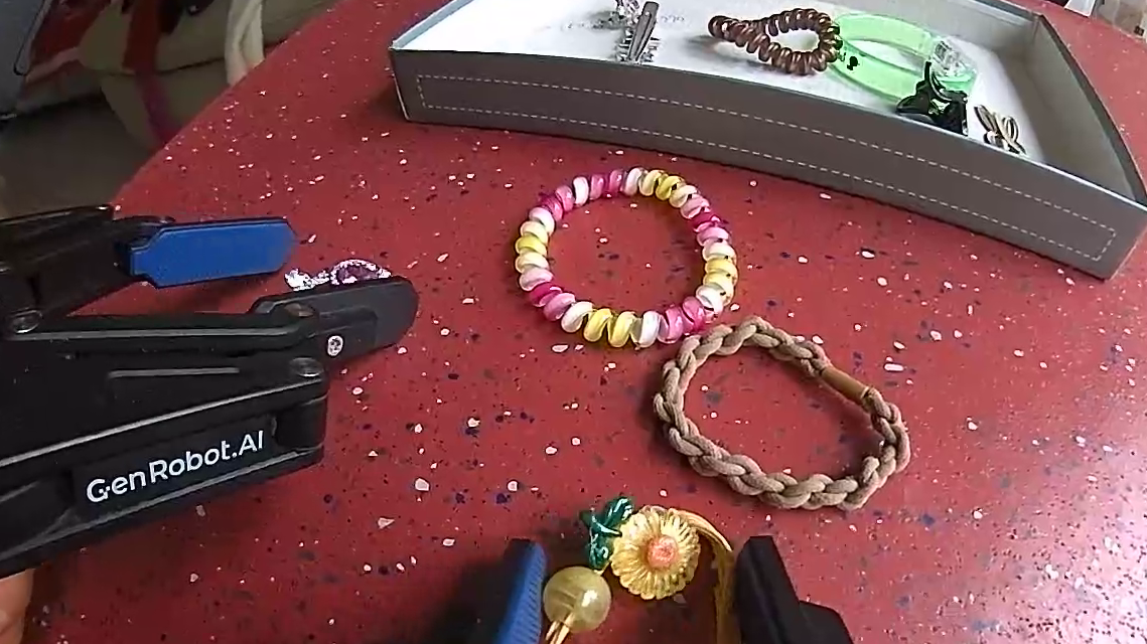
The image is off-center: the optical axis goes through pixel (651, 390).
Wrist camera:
Could you estimate the x, y, z coordinates of the sunflower charm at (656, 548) relative to the camera? I'd like them in cm, and the axes are x right, y down, z forward.

(0.4, 3.0, 12.3)

